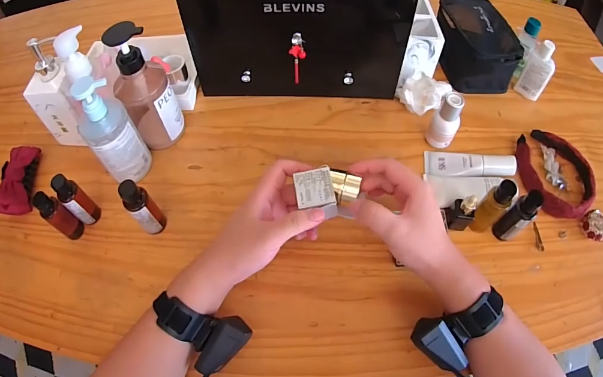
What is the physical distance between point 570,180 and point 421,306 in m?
0.330

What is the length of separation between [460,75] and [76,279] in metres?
0.664

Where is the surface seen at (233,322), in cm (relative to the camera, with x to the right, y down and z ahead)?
(-6.8, 13.6, 35.0)

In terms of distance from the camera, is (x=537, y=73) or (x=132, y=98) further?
(x=537, y=73)

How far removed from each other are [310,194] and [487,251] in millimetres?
257

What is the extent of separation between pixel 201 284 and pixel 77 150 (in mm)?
357

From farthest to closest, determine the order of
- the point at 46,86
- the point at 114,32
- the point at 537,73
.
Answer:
the point at 537,73, the point at 46,86, the point at 114,32

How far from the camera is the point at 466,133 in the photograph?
529 millimetres

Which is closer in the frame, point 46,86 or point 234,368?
point 234,368

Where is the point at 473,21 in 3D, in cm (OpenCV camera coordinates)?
(28.0, -26.6, 50.9)

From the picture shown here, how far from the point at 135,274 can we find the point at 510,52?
25.05 inches

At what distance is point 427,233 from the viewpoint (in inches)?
13.13

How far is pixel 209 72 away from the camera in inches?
22.78

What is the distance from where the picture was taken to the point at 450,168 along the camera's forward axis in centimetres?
48.1

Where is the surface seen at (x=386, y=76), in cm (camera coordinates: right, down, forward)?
(14.2, -18.4, 58.3)

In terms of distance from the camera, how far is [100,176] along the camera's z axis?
49.4 centimetres

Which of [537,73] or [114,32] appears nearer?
[114,32]

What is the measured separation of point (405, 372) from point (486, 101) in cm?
45.2

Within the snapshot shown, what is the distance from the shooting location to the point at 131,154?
1.457 feet

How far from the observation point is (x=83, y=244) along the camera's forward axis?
44.2 cm

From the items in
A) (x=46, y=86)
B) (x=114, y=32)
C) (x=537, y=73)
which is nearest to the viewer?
(x=114, y=32)

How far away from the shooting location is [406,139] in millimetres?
521

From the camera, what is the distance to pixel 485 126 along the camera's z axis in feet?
1.742
